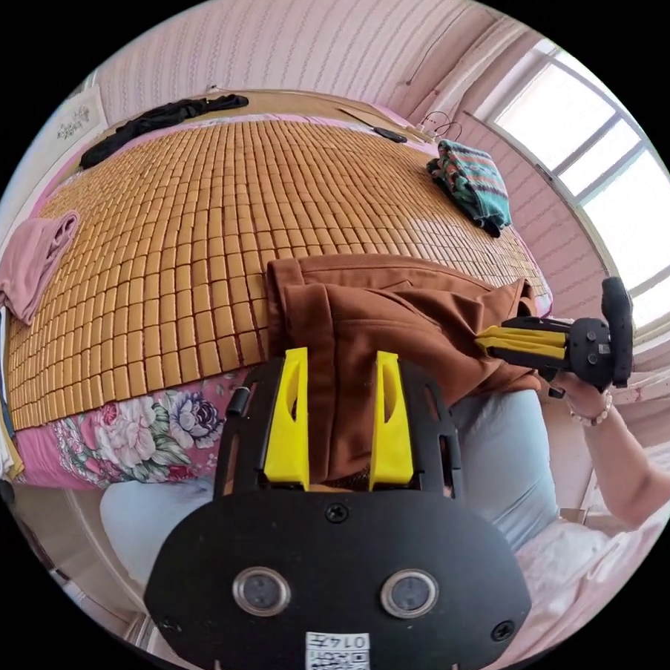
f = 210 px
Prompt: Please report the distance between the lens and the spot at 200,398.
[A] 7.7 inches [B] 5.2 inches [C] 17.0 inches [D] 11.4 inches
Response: [A] 7.7 inches

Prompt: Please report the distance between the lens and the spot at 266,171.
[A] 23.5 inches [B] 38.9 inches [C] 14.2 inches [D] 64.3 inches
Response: [C] 14.2 inches

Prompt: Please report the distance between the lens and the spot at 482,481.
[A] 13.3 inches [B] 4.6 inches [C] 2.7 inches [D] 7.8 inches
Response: [D] 7.8 inches

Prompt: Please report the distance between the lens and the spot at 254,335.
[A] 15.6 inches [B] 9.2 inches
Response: [B] 9.2 inches

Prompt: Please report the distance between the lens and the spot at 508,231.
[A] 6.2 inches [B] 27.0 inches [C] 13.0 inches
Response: [B] 27.0 inches

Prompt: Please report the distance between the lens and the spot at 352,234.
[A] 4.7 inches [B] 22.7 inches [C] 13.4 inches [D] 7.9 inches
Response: [C] 13.4 inches

